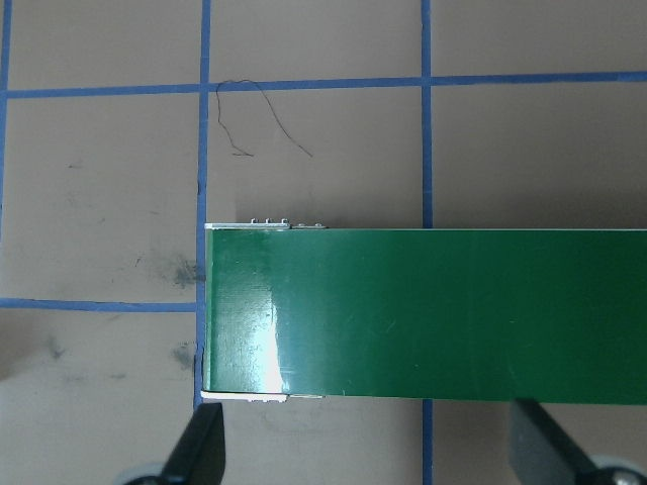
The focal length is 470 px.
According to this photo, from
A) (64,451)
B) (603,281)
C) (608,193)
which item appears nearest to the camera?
(603,281)

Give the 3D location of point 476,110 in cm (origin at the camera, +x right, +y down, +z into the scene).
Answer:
(15.6, -13.8, 49.1)

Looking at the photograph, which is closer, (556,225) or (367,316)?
(367,316)

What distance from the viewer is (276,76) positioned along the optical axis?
51.2 centimetres

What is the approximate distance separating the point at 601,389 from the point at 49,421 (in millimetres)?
559

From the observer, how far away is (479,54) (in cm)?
49.4

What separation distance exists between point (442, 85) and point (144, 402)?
468 mm

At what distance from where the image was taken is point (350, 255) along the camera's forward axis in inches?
16.66

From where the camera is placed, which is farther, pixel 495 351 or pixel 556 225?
pixel 556 225

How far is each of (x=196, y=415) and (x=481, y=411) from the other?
410 millimetres

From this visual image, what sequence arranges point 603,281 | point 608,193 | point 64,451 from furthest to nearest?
point 64,451 > point 608,193 > point 603,281

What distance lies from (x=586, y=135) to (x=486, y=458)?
34.5 centimetres

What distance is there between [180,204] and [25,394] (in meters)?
0.275

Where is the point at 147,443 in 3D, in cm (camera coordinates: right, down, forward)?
(-19.5, 21.8, 50.4)

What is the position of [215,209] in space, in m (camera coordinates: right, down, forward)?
(-0.122, -0.035, 0.511)

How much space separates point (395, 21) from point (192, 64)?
0.749 ft

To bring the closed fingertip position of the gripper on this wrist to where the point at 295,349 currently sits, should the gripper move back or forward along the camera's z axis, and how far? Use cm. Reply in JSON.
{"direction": "forward", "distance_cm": 26.2}

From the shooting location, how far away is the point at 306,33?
512 mm

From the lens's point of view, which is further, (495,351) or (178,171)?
(178,171)

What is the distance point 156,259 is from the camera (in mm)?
514

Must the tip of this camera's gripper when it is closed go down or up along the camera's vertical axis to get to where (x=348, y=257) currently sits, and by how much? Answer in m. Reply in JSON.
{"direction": "up", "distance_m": 0.044}

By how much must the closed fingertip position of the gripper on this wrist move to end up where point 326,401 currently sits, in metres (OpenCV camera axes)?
(-0.014, 0.109, 0.329)

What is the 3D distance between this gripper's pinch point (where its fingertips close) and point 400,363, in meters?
0.264

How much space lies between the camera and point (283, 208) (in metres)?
0.504

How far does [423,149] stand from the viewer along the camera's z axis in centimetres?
49.4

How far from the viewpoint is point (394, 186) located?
0.495 m

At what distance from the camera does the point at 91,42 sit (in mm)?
534
